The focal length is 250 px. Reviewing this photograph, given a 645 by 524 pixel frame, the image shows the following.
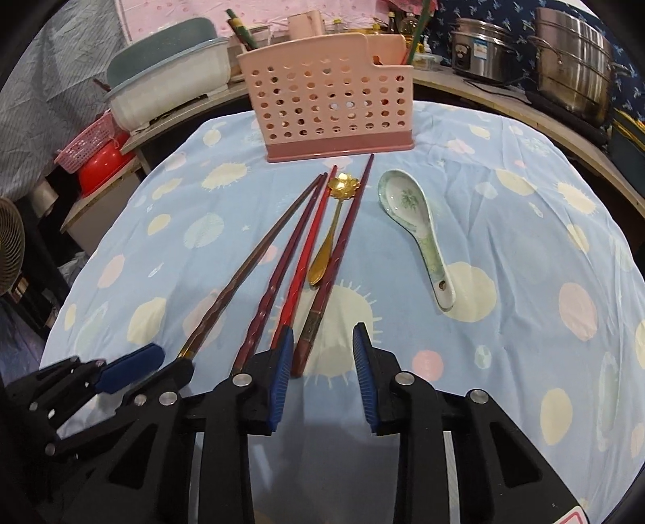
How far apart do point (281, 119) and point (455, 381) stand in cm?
29.1

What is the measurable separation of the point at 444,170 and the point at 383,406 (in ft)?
0.78

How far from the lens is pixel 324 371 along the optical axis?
0.13 meters

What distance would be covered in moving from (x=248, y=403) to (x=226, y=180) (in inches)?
10.58

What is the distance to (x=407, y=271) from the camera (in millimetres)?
159

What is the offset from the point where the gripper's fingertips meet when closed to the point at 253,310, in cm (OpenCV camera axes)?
(-4.7, -1.2, 2.7)

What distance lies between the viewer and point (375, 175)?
23.3 cm

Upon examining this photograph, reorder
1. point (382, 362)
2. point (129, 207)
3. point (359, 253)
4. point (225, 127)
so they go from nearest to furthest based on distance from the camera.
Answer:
point (382, 362) < point (359, 253) < point (129, 207) < point (225, 127)

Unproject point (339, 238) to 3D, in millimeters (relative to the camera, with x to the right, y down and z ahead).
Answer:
(11, -24, 184)

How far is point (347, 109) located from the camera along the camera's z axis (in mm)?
228

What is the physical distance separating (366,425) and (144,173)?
783 millimetres

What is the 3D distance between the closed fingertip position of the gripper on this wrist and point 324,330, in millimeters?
12

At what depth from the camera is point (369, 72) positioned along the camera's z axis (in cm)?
19.2

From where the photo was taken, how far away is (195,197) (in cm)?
26.1

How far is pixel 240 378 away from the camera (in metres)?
0.08

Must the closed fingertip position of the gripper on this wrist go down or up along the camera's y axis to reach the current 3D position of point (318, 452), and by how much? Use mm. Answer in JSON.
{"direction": "down", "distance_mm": 51}

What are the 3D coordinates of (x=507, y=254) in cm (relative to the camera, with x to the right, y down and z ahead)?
(13.7, -1.3, 15.1)

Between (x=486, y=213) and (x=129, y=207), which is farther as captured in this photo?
(x=129, y=207)

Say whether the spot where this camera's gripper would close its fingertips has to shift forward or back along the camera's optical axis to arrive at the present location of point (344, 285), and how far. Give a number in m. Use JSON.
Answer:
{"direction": "forward", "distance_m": 0.030}

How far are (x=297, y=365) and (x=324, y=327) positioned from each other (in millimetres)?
27

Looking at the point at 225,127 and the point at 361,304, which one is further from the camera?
the point at 225,127

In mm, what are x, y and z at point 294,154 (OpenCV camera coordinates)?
(-36, -140, 277)

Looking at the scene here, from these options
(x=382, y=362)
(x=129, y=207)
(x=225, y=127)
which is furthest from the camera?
(x=225, y=127)

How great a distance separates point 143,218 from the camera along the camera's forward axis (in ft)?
0.84

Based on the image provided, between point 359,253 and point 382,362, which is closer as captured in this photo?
point 382,362

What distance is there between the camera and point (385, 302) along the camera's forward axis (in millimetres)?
148
